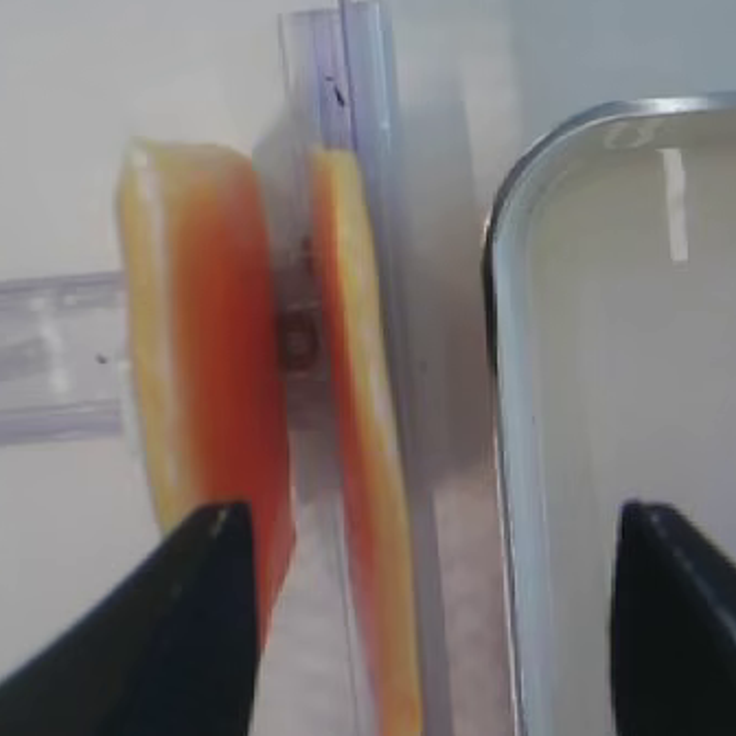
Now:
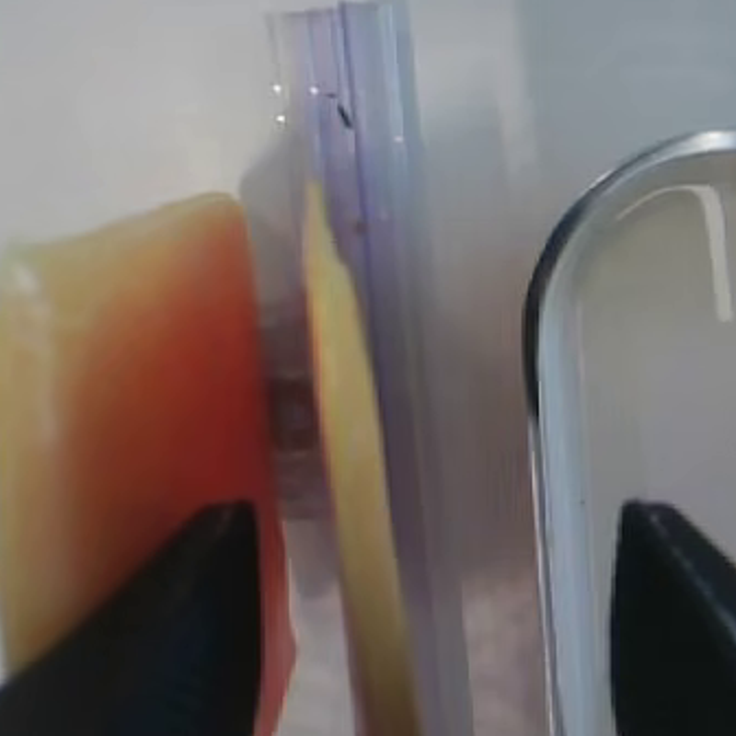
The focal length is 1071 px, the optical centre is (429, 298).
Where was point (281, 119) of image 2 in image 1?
[285, 98]
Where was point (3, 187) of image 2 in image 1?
[58, 153]
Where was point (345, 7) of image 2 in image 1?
[343, 4]
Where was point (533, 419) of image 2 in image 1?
[491, 343]
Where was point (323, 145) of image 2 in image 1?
[322, 118]
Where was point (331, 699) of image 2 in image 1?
[324, 589]
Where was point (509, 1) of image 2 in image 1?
[471, 4]
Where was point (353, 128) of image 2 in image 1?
[347, 105]
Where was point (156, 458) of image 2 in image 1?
[211, 321]
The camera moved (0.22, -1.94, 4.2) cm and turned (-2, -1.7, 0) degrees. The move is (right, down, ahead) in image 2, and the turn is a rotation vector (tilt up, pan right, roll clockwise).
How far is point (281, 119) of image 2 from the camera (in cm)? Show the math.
Match in image 1: (285, 98)
Lens distortion: small
With the camera's turn undone = (285, 98) rotated by (2, 1.7, 0) degrees = (316, 60)
Disparity in y = 60 - 119 = -59 px
Pixels from centre = 60 - 298 = -238 px
Depth = (focal length × move down - pixels from centre × move ahead) / disparity = (1071 × (-1.94) - (-238) × 4.2) / (-59) = (-2077.74 - (-999.6)) / (-59) = -1078.14 / (-59) = 18.3 cm
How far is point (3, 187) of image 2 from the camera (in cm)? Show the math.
Match in image 1: (58, 153)
Lens distortion: small
With the camera's turn undone = (58, 153) rotated by (2, 1.7, 0) degrees = (91, 116)
Disparity in x = 91 - 3 = 88 px
Pixels from centre = 91 - 429 = -338 px
Depth = (focal length × move right - pixels from centre × move ahead) / disparity = (1071 × 0.22 - (-338) × 4.2) / 88 = (235.62 - (-1419.6)) / 88 = 1655.22 / 88 = 18.8 cm
